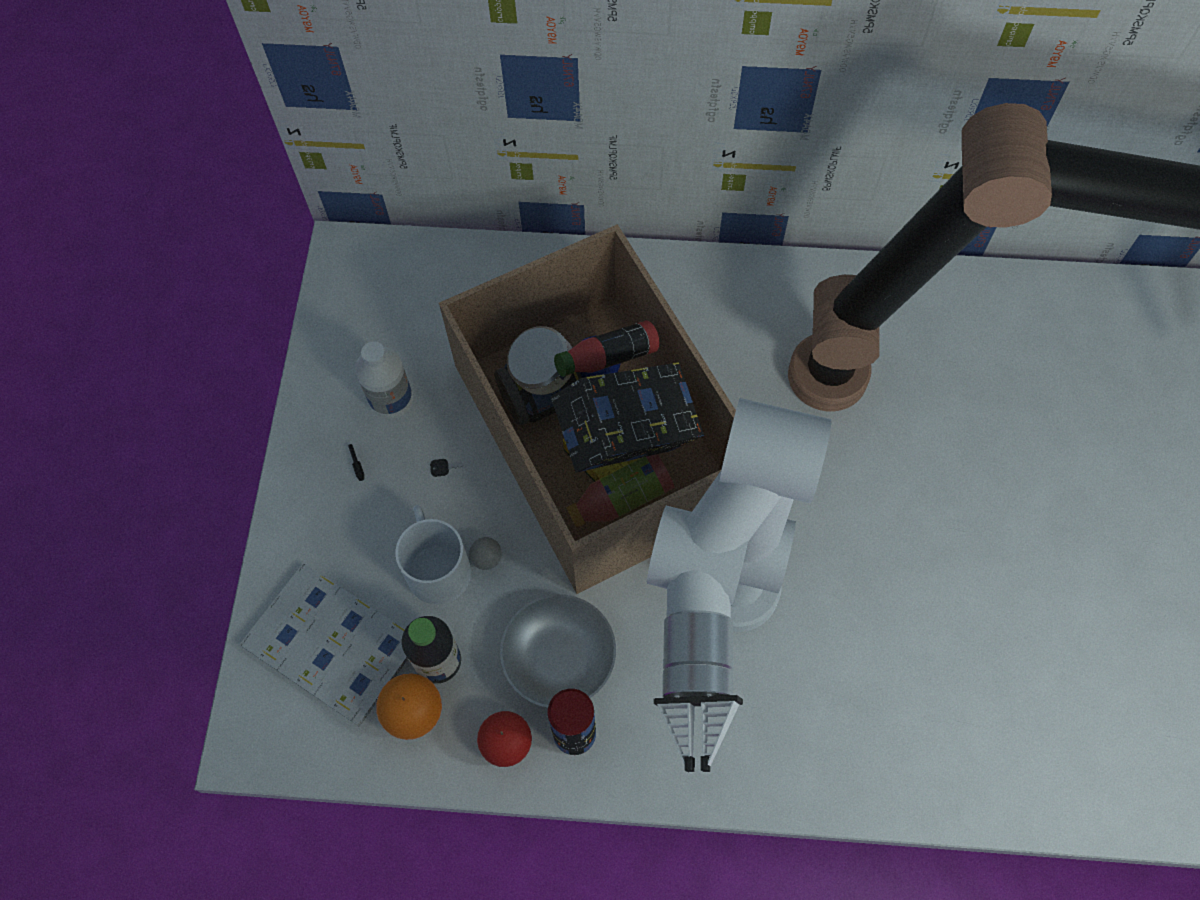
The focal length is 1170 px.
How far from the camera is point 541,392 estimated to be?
1.514 m

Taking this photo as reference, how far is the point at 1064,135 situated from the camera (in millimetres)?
1499

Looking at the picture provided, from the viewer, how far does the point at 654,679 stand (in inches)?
57.81

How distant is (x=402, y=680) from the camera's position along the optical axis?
1.406 metres

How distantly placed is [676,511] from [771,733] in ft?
1.207

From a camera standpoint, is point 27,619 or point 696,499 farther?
point 27,619

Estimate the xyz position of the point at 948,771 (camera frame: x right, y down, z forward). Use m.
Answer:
(0.422, 0.390, 1.417)

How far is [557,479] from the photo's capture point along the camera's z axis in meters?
1.580

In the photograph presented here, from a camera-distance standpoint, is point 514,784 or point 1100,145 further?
point 1100,145

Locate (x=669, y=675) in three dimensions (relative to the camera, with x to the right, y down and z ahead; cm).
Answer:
(7.0, 22.8, 118.1)

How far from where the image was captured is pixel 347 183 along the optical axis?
5.592ft

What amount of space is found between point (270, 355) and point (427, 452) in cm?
97.1

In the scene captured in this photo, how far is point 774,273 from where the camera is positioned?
1.715 m

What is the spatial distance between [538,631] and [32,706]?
1.183 m

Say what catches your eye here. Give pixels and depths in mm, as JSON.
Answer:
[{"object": "bowl", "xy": [557, 648], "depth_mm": 1482}, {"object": "bottle", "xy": [431, 649], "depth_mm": 1372}]

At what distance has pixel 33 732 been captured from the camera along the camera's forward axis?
2.120m

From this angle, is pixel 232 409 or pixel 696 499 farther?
pixel 232 409

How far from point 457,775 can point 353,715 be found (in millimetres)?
149
